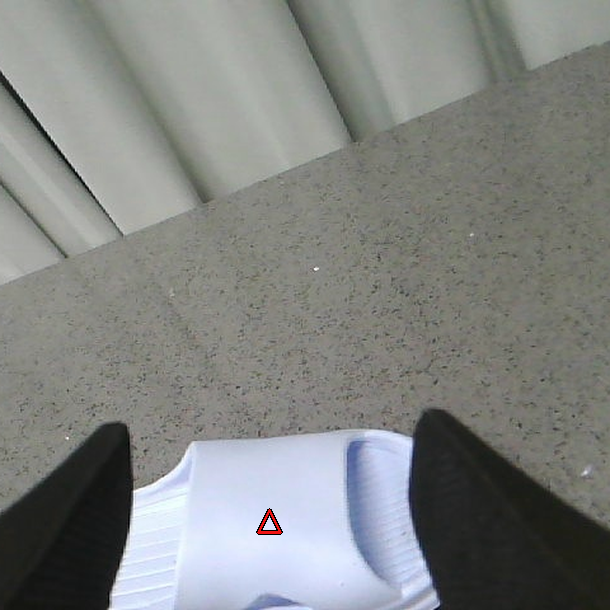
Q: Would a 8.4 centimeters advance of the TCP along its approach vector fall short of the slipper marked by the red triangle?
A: yes
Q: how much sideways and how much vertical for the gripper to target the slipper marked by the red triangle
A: 0.0 centimeters left / 12.0 centimeters down
